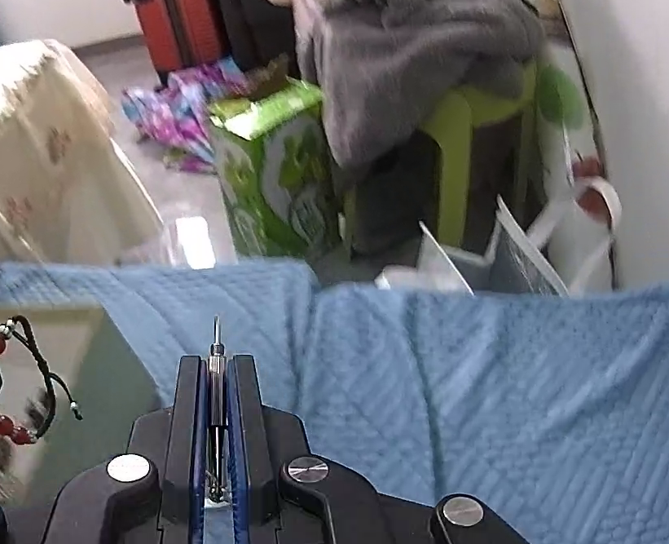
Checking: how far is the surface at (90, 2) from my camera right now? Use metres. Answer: 1.818 metres
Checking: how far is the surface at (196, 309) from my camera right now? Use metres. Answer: 0.417 metres
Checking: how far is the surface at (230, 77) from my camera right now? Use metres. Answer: 1.379 metres
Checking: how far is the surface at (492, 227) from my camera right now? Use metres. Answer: 0.726 metres
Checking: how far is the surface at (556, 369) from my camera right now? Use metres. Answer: 0.364 metres
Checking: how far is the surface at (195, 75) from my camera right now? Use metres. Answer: 1.353 metres
